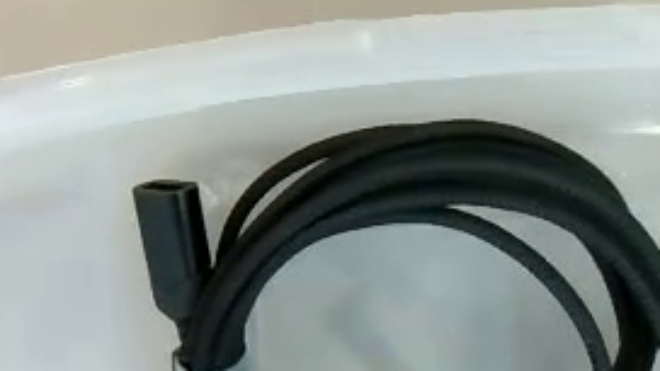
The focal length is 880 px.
What's the end-to-end length of the black connector near (166, 204)? (Unit: cm) Format: JSON
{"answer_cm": 3.3}
The black connector near (166, 204) — how wide is it in reality? (Unit: cm) Format: JSON
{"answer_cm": 1.5}
